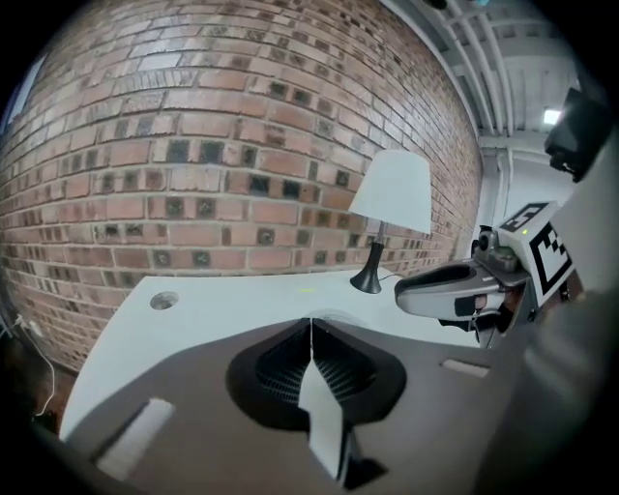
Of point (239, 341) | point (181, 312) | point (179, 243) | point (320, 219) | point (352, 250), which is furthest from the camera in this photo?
point (352, 250)

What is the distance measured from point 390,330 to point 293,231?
0.311 m

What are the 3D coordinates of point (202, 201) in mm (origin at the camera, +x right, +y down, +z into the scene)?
(-220, -94, 256)

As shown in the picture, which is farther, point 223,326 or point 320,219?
point 320,219

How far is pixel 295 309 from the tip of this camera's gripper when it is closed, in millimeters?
179

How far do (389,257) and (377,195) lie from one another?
404 millimetres

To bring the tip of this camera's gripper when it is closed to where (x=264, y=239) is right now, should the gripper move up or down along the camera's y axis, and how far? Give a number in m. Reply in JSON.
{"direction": "up", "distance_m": 0.072}

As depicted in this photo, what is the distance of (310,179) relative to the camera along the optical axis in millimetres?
339

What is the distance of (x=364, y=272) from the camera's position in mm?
387

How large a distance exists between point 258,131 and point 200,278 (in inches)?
14.05

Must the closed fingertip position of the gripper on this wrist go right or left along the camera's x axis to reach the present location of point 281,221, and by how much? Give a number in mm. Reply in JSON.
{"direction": "left", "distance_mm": 72}

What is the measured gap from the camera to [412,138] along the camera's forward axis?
438 mm

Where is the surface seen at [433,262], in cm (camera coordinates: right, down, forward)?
(94.8, 11.9, 89.9)

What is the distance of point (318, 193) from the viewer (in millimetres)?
360

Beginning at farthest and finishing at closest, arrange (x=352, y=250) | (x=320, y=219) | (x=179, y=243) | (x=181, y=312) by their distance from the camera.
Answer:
(x=352, y=250), (x=320, y=219), (x=179, y=243), (x=181, y=312)

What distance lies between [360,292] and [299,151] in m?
0.385

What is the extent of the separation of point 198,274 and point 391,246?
2.190ft

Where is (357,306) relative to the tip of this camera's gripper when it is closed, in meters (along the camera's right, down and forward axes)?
(0.103, 0.083, 0.196)

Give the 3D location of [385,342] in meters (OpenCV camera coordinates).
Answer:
(0.039, 0.049, 0.061)

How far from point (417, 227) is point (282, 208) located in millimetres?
294

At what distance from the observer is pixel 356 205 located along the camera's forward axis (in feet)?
1.029

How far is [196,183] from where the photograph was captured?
240 mm

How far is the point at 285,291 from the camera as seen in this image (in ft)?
1.058

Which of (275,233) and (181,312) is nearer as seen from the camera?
(181,312)

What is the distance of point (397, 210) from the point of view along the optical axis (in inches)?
9.89

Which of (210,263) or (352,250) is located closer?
(210,263)

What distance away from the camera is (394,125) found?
1.258 feet
